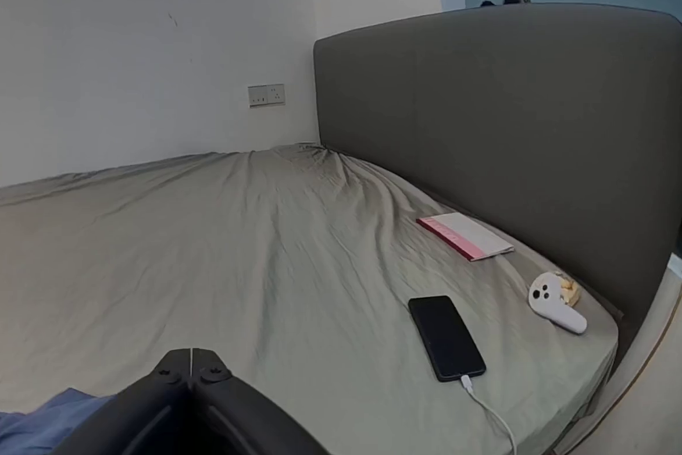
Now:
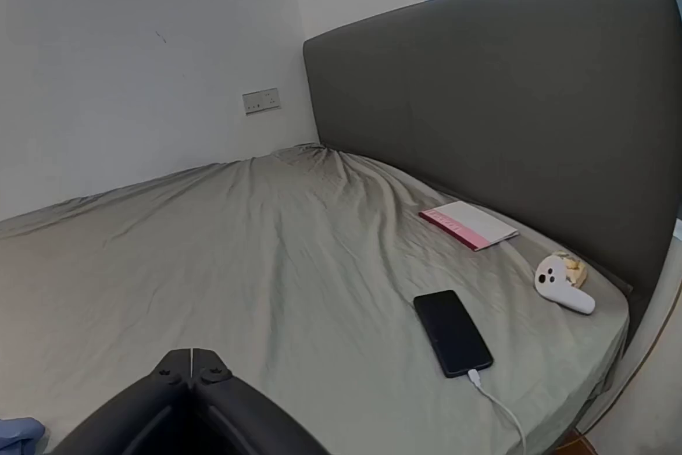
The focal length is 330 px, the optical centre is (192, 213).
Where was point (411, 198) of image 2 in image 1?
[410, 204]
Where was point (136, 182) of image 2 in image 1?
[132, 164]
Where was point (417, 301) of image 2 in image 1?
[412, 303]
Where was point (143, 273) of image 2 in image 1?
[134, 252]
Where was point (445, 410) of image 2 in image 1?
[436, 413]
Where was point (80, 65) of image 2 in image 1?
[89, 40]
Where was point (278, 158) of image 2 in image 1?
[278, 154]
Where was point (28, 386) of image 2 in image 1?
[5, 356]
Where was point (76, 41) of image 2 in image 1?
[87, 15]
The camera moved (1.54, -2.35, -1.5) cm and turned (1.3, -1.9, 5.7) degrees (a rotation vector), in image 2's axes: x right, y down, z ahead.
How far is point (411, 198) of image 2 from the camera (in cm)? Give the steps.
In image 1: (410, 204)
Lens distortion: too large to triangulate
Estimated depth ≈ 74.2 cm
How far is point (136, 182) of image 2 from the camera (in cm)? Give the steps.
In image 1: (132, 164)
Lens distortion: small
Corrected for the turn = (132, 164) rotated by (-1.3, 1.9, -5.7) degrees = (139, 177)
Parallax in y = 177 - 182 = -5 px, too small to triangulate
Estimated depth ≈ 157.0 cm
